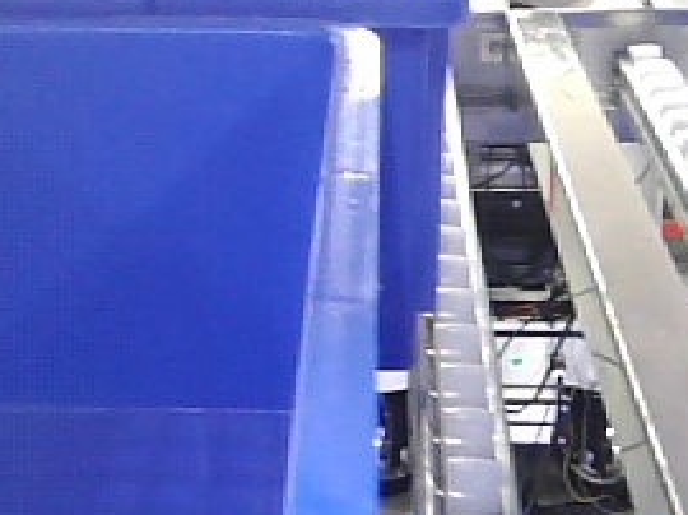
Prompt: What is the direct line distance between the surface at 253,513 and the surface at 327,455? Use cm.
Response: 23.5 centimeters.

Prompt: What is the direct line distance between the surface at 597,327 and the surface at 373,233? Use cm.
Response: 28.3 centimeters.

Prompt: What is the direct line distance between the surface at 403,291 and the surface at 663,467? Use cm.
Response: 13.5 centimeters.

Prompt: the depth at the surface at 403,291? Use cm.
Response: 52.9 centimeters.

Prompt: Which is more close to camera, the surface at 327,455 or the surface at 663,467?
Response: The surface at 327,455.

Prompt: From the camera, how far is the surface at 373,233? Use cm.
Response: 31.1 centimeters.

